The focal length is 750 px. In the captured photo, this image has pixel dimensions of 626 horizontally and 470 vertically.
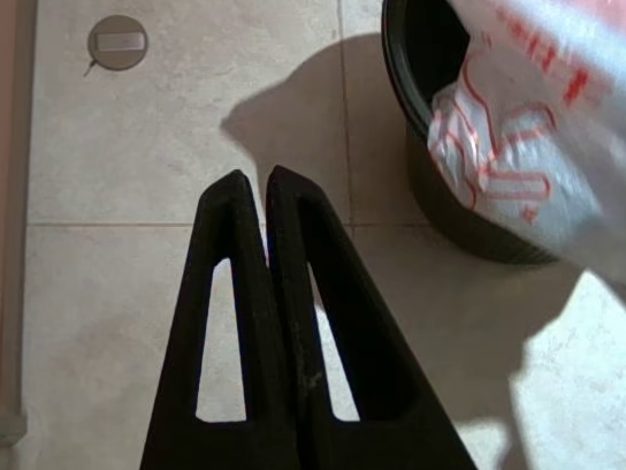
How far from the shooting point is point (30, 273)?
0.656 m

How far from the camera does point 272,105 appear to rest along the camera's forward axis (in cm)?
75.5

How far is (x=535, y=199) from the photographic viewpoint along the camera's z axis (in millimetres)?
414

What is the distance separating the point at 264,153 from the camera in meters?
0.739

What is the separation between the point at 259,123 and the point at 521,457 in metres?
0.389

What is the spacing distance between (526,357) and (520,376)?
0.060ft

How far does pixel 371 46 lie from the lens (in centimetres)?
80.2

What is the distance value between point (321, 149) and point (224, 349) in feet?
0.730

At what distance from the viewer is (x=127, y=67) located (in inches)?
28.99

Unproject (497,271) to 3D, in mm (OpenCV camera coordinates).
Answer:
(169, 34, 740)

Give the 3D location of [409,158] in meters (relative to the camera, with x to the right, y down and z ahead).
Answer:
(0.089, -0.074, 0.745)

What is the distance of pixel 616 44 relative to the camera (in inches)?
14.04

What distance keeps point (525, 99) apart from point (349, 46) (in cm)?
41.4

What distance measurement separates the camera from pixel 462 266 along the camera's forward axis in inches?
28.95

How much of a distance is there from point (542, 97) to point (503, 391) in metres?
0.382

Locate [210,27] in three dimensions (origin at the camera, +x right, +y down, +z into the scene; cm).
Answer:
(-10.9, -21.6, 76.9)

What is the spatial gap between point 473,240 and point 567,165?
0.982 feet

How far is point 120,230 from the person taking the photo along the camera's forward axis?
684 mm
